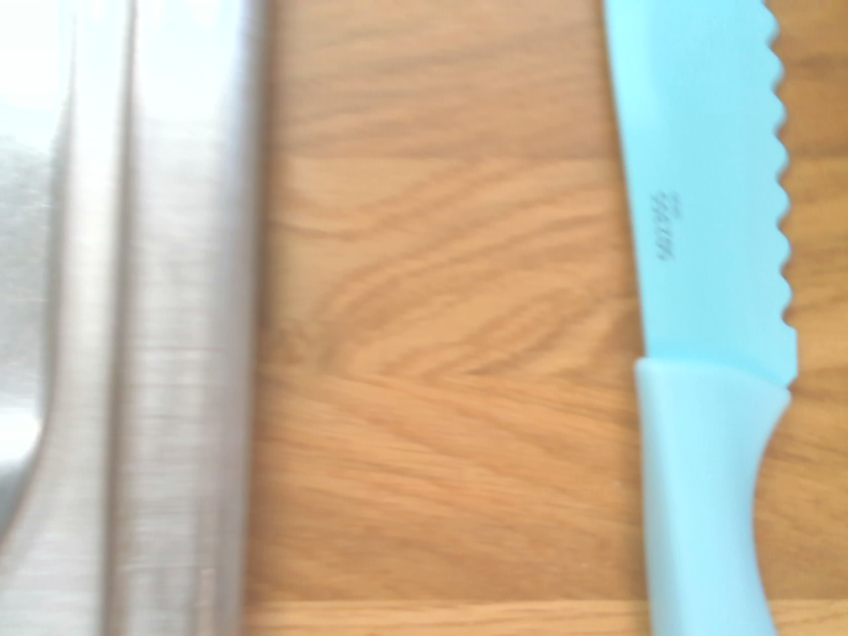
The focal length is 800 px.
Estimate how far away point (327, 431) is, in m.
0.188
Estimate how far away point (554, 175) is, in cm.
19.0
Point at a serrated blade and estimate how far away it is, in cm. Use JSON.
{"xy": [696, 66], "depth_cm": 18.6}
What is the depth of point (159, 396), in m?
0.171
